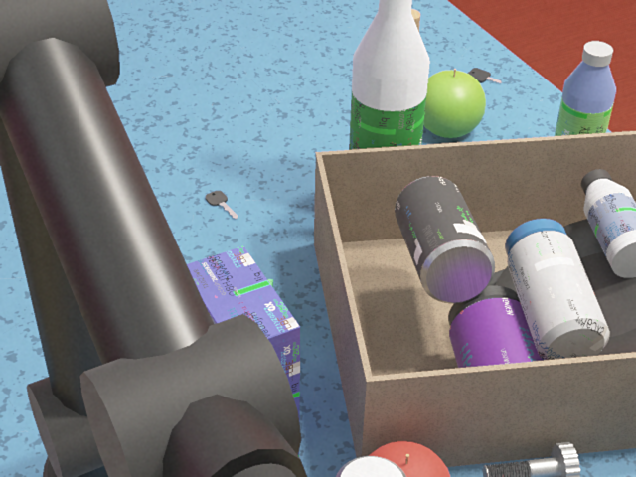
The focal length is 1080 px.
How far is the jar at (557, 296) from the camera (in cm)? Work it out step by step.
Physical span ≈ 13.1 cm
Opposite edges: (531, 221), (579, 357)
Apparent span = sqrt((579 - 531)^2 + (357 - 221)^2) = 144 px
Distance = focal length * physical span / apparent span = 1080 * 13.1 / 144 = 98.2 cm
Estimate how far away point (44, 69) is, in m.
0.589
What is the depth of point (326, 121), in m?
1.308
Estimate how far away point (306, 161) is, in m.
1.247
